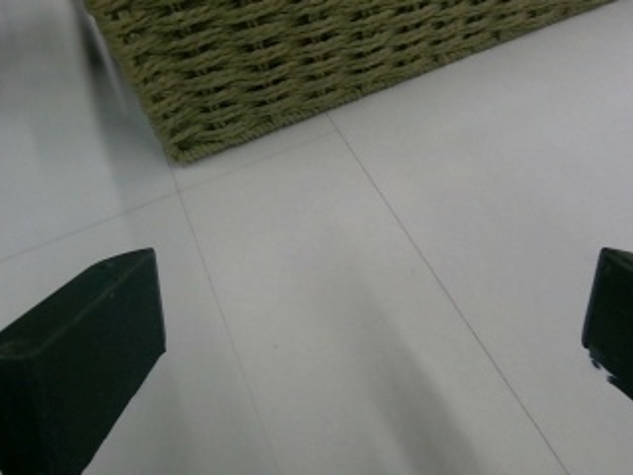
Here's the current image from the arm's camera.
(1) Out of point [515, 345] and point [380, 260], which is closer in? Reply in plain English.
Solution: Comparing point [515, 345] and point [380, 260], the smaller distance from the camera belongs to point [515, 345].
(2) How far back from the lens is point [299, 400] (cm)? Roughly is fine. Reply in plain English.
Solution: From the viewpoint of this photo, point [299, 400] is 17 cm away.
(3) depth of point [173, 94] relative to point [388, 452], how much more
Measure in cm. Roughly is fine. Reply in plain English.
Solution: Along the optical axis, point [173, 94] lies beyond point [388, 452] by 5 cm.
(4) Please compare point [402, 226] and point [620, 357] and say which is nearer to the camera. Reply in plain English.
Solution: When point [402, 226] and point [620, 357] are compared by distance to the camera, the closer is point [620, 357].
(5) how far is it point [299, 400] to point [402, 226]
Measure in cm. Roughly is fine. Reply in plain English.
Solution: The distance separating point [299, 400] and point [402, 226] is roughly 9 cm.
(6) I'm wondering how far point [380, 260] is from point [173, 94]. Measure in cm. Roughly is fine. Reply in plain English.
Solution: In the real scene, point [173, 94] and point [380, 260] are separated by 12 cm, point to point.
